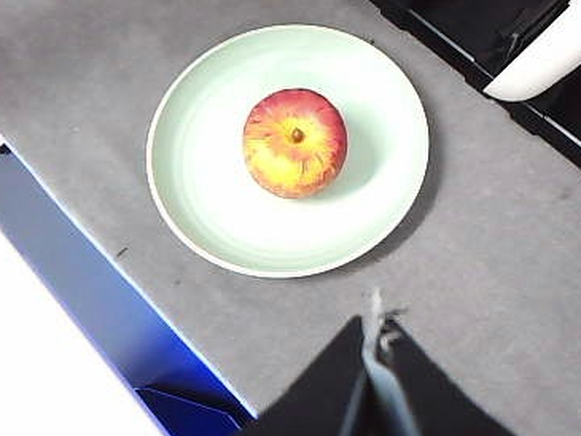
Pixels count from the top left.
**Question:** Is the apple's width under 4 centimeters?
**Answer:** No.

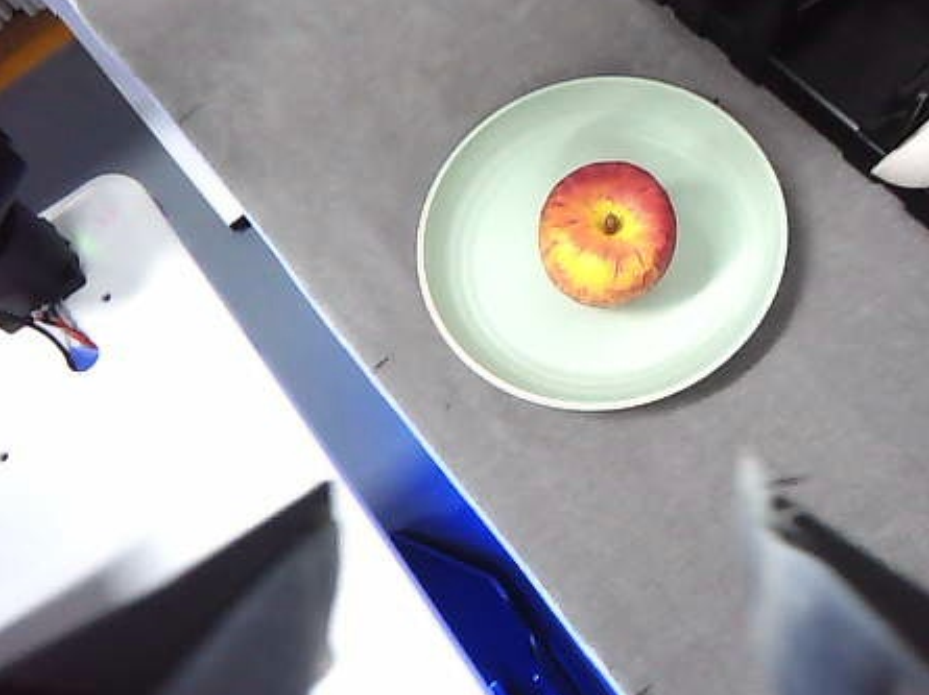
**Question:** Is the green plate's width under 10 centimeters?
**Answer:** No.

